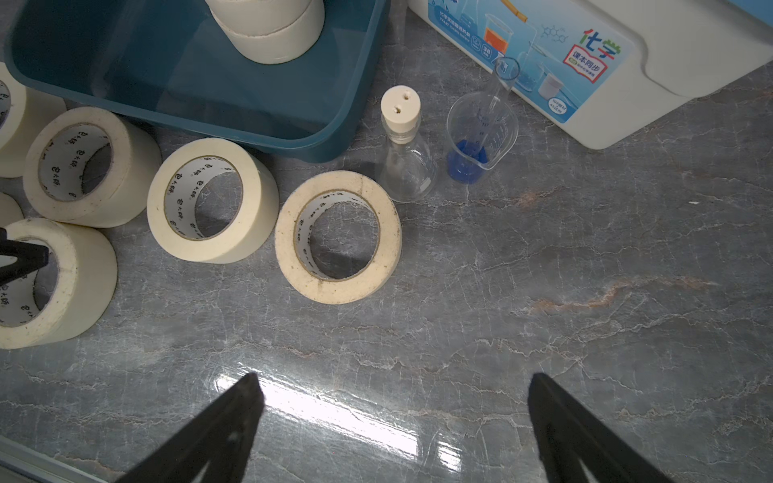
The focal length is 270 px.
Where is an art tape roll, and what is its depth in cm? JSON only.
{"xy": [336, 186], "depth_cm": 25.9}
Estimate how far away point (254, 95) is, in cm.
31.5
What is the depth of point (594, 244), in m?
0.27
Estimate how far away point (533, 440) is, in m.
0.24
